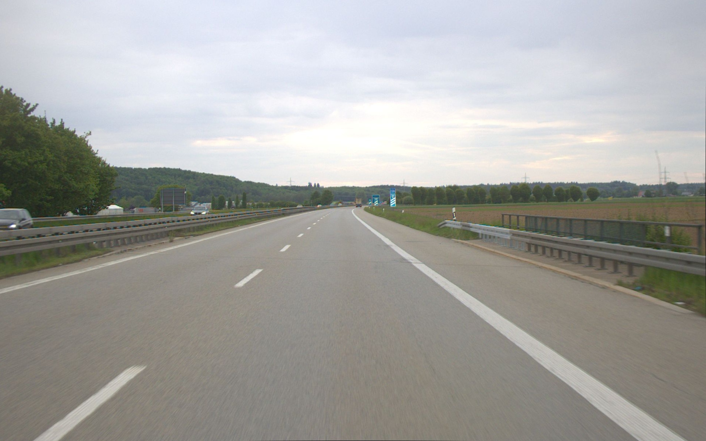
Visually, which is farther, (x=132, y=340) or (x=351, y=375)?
(x=132, y=340)

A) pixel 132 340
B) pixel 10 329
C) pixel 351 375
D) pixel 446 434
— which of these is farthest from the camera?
pixel 10 329

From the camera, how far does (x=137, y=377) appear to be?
11137 mm

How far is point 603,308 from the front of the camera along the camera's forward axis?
1905 centimetres

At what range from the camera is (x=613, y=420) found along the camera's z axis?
9114mm

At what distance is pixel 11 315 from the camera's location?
56.8 ft

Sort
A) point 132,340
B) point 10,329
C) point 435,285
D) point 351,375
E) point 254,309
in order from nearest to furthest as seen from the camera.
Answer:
1. point 351,375
2. point 132,340
3. point 10,329
4. point 254,309
5. point 435,285

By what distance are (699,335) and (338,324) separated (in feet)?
14.8

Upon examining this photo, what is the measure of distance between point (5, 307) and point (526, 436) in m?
11.8

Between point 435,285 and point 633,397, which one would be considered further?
point 435,285

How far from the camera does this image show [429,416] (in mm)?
9118

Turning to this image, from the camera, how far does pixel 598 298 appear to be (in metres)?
20.9

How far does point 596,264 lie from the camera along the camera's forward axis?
30.4 meters

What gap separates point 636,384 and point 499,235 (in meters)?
38.3

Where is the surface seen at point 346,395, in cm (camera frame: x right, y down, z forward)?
(-3, 144, 1016)

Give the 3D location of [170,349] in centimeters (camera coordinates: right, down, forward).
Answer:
(-191, 140, 1328)

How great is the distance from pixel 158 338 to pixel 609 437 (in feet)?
23.5

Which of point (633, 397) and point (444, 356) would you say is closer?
point (633, 397)

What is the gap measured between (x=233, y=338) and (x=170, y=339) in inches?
28.5

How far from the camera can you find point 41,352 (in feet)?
42.3

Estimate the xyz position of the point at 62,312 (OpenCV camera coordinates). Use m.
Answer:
(-4.09, 1.35, 17.85)

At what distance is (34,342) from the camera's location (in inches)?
546

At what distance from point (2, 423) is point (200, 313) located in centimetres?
887
